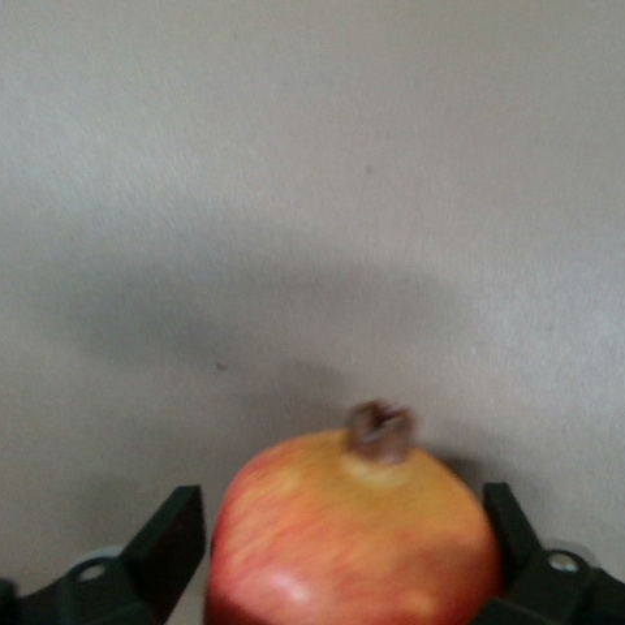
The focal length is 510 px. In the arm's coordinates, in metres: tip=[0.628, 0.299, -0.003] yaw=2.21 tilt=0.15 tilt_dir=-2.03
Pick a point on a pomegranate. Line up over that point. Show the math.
Pomegranate: at (356, 547)
Going straight down, the gripper lands at: (343, 498)
Error right in the picture: about 0.010 m
Error up in the picture: about 0.008 m, after correcting for the viewing angle (in raw pixels, the point is below the landing spot)
Picture right, in the arm's axes = (cos(yaw), sin(yaw)) = (cos(2.21), sin(2.21)) = (-0.597, 0.803)
Picture up, in the arm's axes = (-sin(yaw), cos(yaw)) = (-0.803, -0.597)
Move = error right * picture right + error up * picture up = 0.010 * (-0.597, 0.803) + 0.008 * (-0.803, -0.597) = (-0.012, 0.003) m
Goal = tip + move = (0.628, 0.299) + (-0.012, 0.003) = (0.616, 0.302) m
Length of the move = sqrt((-0.012)^2 + 0.003^2) = 0.012 m
Lined up before the move (within 0.02 m)? 0.012 < 0.02, so yes
